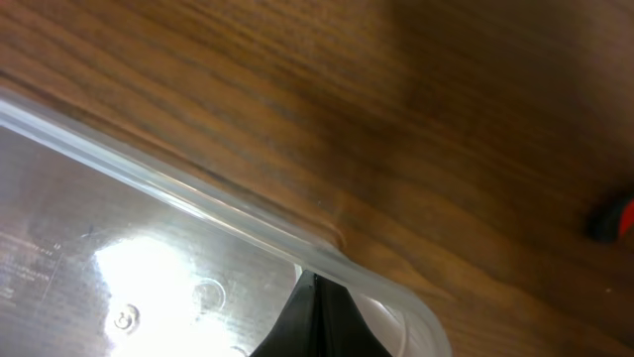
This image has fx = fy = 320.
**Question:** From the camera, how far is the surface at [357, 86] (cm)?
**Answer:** 17.8 centimeters

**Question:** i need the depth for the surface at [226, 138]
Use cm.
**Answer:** 17.1 centimeters

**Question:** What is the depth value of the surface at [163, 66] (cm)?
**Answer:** 16.6 centimeters

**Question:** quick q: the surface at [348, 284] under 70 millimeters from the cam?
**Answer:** no

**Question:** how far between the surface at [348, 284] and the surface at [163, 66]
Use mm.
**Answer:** 153 millimeters

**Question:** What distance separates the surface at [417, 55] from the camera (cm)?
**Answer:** 18.1 centimeters

